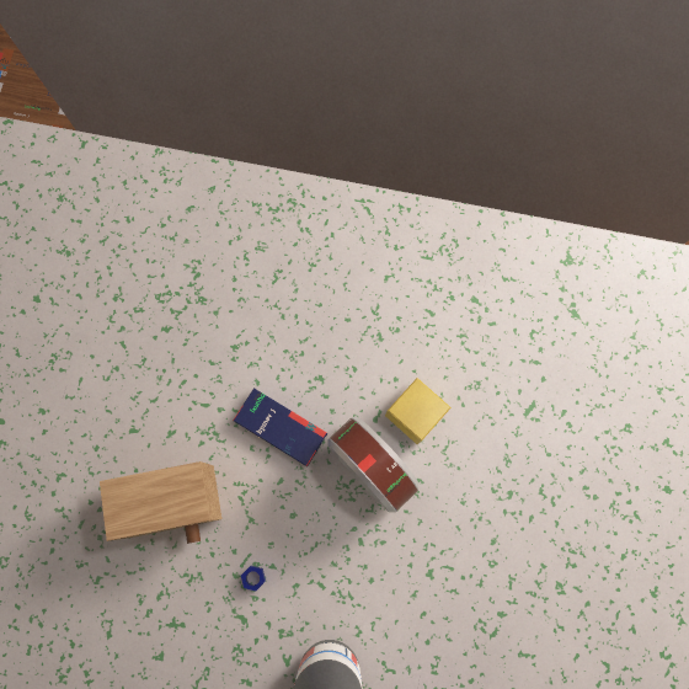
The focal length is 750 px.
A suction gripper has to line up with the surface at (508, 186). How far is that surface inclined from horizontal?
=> About 90°.
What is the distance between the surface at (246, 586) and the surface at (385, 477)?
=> About 166mm.
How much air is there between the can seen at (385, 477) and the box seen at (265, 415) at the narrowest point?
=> About 14mm.
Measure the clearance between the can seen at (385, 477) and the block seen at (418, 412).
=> About 24mm.
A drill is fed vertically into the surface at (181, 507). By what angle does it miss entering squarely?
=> About 0°.
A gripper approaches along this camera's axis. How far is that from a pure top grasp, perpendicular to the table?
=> About 12°.
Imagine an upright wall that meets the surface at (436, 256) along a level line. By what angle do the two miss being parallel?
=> About 90°.
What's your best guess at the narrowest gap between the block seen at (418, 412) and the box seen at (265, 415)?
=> About 56mm.
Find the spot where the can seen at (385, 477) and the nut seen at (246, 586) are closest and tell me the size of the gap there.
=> About 115mm.
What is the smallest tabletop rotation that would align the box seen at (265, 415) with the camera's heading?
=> About 59°.
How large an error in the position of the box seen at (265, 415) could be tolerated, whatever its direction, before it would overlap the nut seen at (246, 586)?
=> About 97mm.
